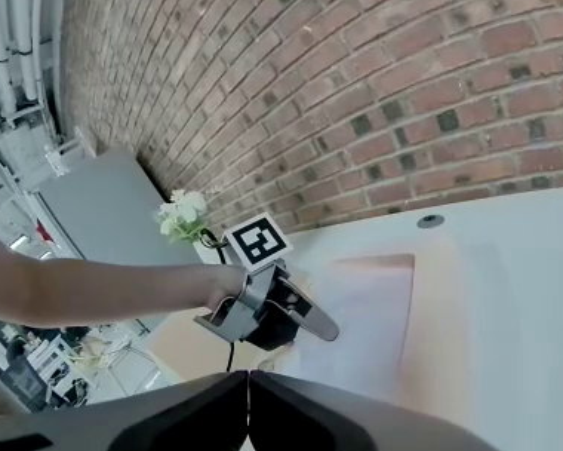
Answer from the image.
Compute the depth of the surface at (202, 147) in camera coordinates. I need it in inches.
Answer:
Roughly 32.8 in.
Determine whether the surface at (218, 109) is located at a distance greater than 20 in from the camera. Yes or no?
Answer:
Yes.
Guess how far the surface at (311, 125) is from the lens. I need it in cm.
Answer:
Roughly 57.7 cm.
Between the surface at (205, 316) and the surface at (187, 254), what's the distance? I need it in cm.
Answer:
Roughly 98.9 cm.
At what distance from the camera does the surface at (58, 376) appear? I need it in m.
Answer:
Roughly 1.708 m.
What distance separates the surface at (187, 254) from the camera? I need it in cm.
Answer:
Roughly 114.1 cm.
